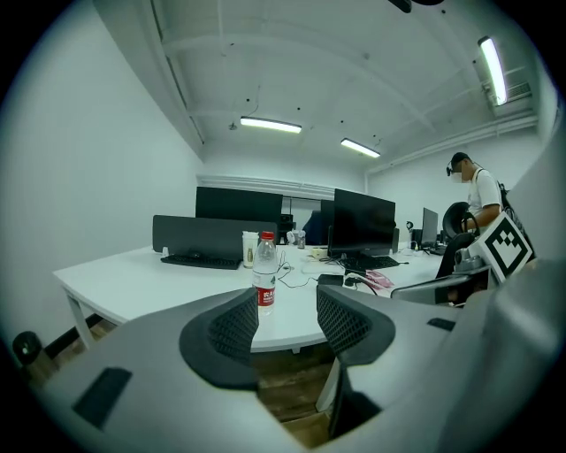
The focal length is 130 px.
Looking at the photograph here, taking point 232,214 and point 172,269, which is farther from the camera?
point 232,214

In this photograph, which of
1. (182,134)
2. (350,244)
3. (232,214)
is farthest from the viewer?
(182,134)

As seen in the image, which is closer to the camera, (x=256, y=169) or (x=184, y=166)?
(x=184, y=166)

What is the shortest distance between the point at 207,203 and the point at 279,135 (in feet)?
10.82

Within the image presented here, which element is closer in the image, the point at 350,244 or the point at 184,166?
the point at 350,244

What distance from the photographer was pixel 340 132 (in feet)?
9.60

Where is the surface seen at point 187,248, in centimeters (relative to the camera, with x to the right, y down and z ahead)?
(-59.3, 14.2, 69.8)

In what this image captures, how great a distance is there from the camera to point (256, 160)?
3416 millimetres

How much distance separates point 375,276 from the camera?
20.47 inches

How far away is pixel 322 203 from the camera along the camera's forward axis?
41.10 inches

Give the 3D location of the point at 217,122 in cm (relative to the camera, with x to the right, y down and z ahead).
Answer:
(-163.4, -250.3, 258.9)

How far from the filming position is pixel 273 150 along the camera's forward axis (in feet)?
11.53

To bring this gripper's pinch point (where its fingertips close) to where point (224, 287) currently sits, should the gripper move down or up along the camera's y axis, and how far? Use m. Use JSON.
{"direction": "down", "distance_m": 0.185}

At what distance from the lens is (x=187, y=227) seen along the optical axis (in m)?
0.69

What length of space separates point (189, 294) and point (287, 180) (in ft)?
11.38

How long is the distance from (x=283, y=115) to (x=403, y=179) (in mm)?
3597

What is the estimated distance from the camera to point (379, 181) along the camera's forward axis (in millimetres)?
3715

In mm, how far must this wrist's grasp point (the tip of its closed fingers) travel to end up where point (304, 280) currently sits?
512

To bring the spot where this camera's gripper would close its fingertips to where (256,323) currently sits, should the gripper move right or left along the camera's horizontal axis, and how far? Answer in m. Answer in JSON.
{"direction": "left", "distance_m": 0.032}

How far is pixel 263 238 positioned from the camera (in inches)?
13.34

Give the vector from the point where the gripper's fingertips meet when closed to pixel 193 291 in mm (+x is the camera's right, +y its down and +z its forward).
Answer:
(-327, 179, 273)

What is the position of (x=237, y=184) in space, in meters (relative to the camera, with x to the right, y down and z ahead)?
(-1.236, -1.053, 3.289)

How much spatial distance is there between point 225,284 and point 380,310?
0.55m

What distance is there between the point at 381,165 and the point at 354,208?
418.0 cm

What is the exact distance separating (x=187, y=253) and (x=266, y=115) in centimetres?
324.5

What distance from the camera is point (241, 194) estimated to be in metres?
0.89

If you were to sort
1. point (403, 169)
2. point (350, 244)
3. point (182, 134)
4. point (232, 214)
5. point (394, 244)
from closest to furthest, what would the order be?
point (350, 244)
point (232, 214)
point (394, 244)
point (182, 134)
point (403, 169)
